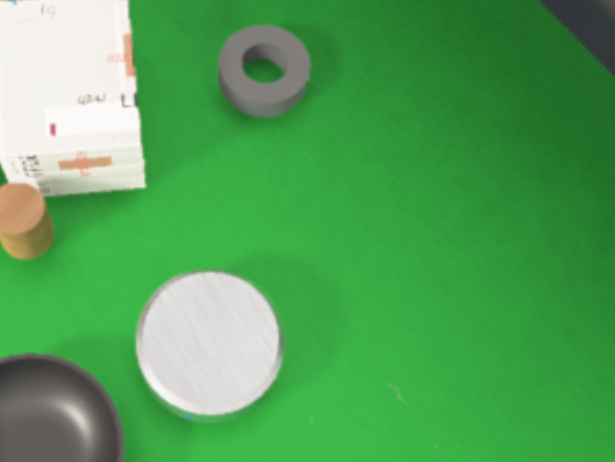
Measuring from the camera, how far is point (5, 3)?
0.530 metres

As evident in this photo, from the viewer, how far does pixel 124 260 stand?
0.542 metres

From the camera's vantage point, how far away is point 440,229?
0.578 metres

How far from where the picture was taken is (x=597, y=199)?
60.0cm

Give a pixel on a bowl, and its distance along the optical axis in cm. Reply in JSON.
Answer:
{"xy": [23, 456], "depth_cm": 48.8}

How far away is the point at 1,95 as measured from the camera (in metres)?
0.505

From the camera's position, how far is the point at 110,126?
1.664 ft

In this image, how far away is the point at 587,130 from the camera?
619mm
